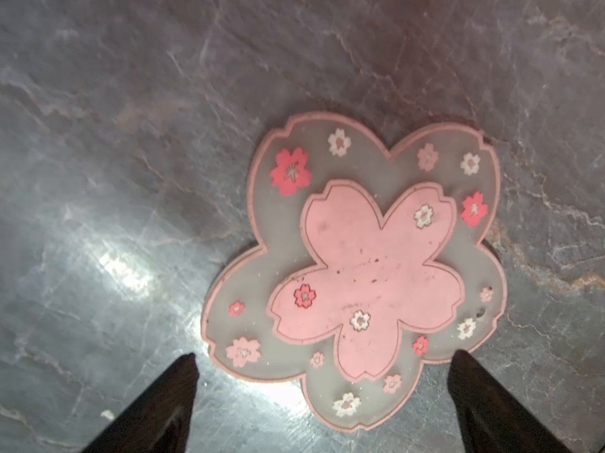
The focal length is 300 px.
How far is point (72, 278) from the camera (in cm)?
11.8
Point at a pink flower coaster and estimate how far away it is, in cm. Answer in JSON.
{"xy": [354, 270], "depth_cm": 14.4}
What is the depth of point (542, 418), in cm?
20.1
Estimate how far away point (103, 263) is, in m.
0.119
